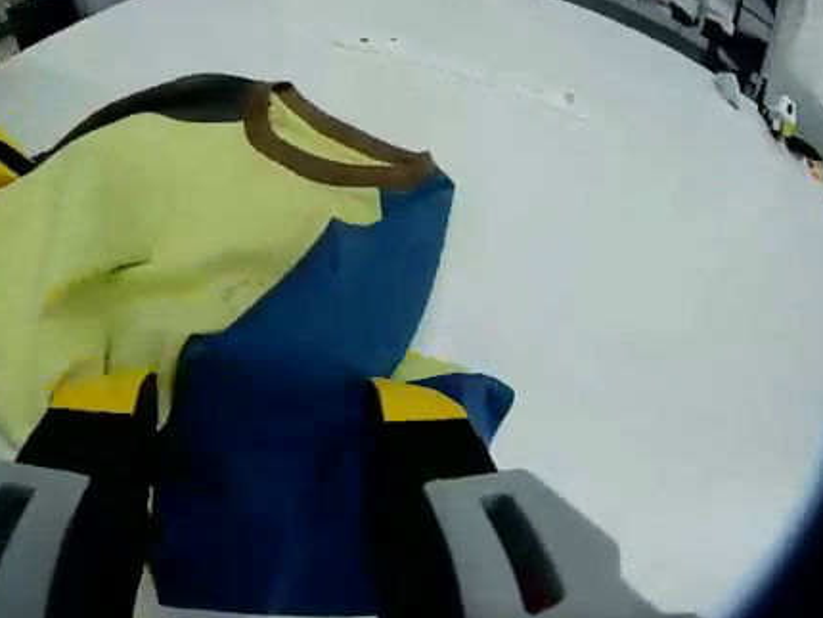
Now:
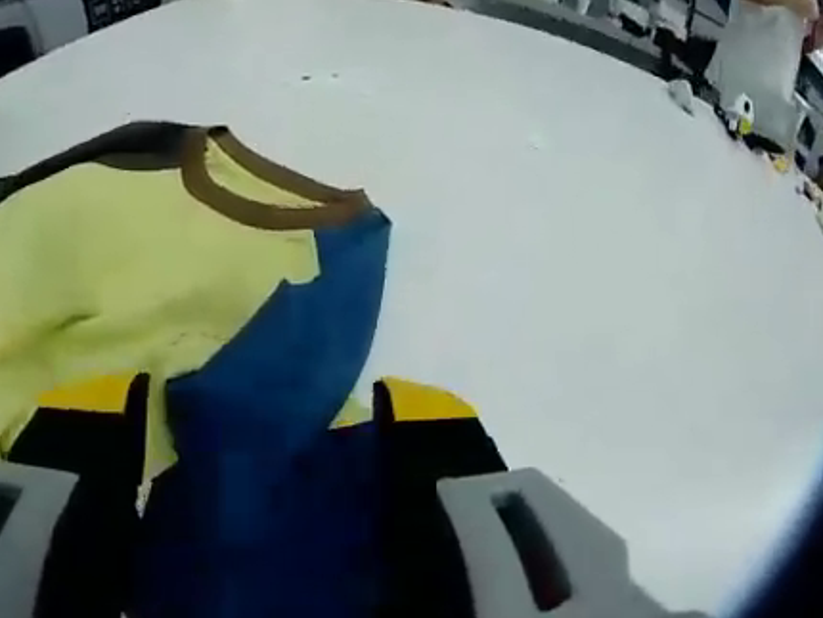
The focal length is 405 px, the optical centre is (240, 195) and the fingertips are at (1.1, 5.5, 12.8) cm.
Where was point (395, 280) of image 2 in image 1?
[452, 248]
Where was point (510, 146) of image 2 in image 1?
[562, 121]
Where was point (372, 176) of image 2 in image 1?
[431, 144]
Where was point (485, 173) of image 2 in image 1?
[538, 146]
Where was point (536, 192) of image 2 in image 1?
[587, 167]
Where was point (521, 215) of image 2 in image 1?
[572, 189]
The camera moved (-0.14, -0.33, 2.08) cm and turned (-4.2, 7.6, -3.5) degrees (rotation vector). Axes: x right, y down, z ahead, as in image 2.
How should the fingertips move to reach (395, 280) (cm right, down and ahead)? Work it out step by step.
Same point in image 1: (452, 248)
Lens distortion: too large to triangulate
Estimated depth ≈ 17.1 cm
Right of the camera ≈ 7.0 cm
Down from the camera ≈ 3.8 cm
From the fingertips = (right, down, depth) - fingertips = (7.0, 3.8, 17.1) - (1.1, 5.5, 12.8) = (5.9, -1.7, 4.3) cm
Would closing now pinch that exact spot? no
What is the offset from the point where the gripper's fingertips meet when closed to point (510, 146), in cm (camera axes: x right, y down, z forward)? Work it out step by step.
Same point in image 1: (562, 121)
Lens distortion: too large to triangulate
Estimated depth ≈ 24.6 cm
Right of the camera ≈ 19.6 cm
Down from the camera ≈ -3.6 cm
From the fingertips = (right, down, depth) - fingertips = (19.6, -3.6, 24.6) - (1.1, 5.5, 12.8) = (18.5, -9.1, 11.8) cm
Would closing now pinch that exact spot? no
